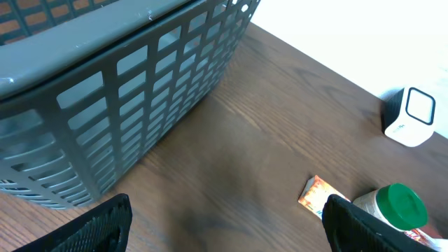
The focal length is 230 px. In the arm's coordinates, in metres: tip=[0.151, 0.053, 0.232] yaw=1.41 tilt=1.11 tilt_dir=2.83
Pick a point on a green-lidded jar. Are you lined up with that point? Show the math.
Green-lidded jar: at (393, 203)
Spot straight below the gripper: below the image
Gap right in the image ≈ 0.302 m
Gap up in the image ≈ 0.075 m
Image right, in the arm's axes = (cos(yaw), sin(yaw)) = (cos(1.41), sin(1.41)) = (0.160, 0.987)
Image up, in the arm's axes = (-sin(yaw), cos(yaw)) = (-0.987, 0.160)
Move = gap right * image right + gap up * image up = 0.302 * (0.160, 0.987) + 0.075 * (-0.987, 0.160) = (-0.026, 0.310) m
New position = tip + move = (0.151, 0.053) + (-0.026, 0.310) = (0.125, 0.363) m
Distance to move = sqrt((-0.026)^2 + 0.310^2) = 0.311 m
Lined up (within 0.02 m)? 0.311 >= 0.02, so no
